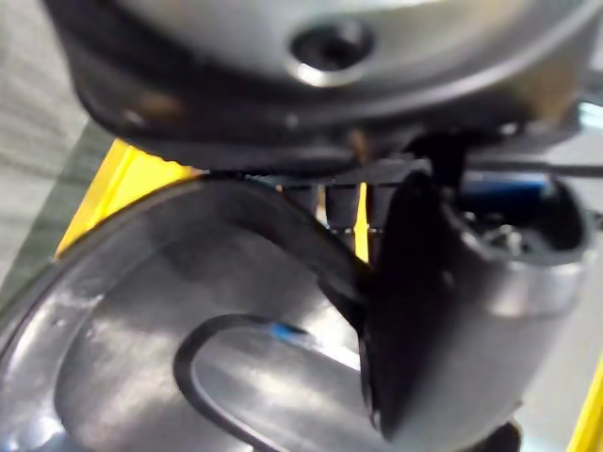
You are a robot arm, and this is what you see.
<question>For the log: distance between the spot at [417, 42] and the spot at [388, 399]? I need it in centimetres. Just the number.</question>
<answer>7.0</answer>
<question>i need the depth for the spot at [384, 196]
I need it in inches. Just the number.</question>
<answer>4.5</answer>
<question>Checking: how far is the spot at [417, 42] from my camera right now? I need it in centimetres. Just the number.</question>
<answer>3.9</answer>
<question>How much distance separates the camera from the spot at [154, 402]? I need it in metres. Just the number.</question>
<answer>0.099</answer>
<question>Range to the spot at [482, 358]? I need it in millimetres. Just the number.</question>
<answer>49</answer>
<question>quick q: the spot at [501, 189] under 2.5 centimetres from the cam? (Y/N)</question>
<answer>N</answer>
